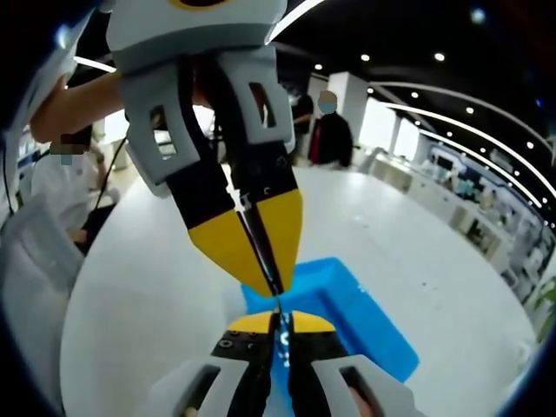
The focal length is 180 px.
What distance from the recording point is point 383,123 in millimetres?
3257

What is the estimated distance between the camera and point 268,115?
79 millimetres

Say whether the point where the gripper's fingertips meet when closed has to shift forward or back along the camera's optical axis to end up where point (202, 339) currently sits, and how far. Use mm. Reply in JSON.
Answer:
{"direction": "forward", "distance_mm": 33}

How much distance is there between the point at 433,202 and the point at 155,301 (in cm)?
237.0

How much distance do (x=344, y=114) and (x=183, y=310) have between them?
3.53m

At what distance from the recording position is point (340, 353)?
60 millimetres

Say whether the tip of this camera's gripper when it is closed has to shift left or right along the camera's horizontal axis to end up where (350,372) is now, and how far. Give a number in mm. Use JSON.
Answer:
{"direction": "right", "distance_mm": 22}

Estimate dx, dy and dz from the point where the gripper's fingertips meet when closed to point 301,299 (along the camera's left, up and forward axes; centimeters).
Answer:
(-2.5, -4.4, 10.6)

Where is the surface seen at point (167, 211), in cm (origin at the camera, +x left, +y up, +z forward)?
(25.3, 2.1, 35.6)

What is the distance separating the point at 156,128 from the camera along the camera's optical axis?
6.4cm

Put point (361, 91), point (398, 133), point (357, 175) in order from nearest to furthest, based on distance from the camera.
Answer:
point (357, 175), point (361, 91), point (398, 133)

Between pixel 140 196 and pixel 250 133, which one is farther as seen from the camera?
pixel 140 196

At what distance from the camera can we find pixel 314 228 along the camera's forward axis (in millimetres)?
392

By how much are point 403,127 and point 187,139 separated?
505.0cm

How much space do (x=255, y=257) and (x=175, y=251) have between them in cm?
24.2

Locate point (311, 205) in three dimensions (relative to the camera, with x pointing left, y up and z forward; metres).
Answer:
(-0.083, 0.042, 0.489)

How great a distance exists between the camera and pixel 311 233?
37.7 cm

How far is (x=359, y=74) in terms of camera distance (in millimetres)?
2383

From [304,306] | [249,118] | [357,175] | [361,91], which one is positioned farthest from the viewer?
[361,91]

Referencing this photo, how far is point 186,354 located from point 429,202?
2.36 m

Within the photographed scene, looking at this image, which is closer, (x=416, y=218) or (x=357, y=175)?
(x=416, y=218)

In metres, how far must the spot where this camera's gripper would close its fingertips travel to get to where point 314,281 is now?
0.12

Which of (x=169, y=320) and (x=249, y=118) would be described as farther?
(x=169, y=320)

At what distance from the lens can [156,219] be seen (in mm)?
326

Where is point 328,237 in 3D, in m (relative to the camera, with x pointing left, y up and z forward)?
(-0.100, -0.035, 0.373)

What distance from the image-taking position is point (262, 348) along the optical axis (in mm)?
67

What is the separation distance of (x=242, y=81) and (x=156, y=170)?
5.7 cm
